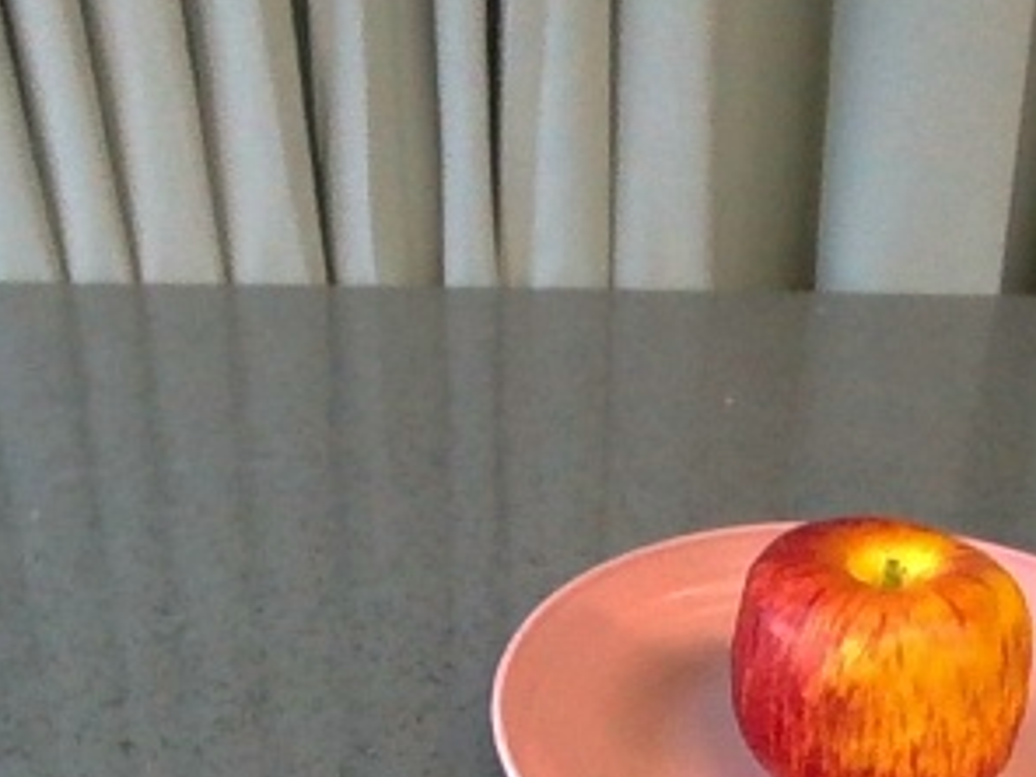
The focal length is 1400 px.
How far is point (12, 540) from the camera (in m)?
0.486
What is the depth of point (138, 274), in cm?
74.6
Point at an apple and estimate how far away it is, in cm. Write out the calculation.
Pixel: (880, 656)
Opposite edges: (733, 675), (1027, 675)
Span in pixels = 1027 - 733 = 294 px
Real span ≈ 6.7 cm
Depth = focal length · real span / span in pixels = 1400 · 6.7 / 294 = 31.9 cm
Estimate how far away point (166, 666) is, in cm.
41.2
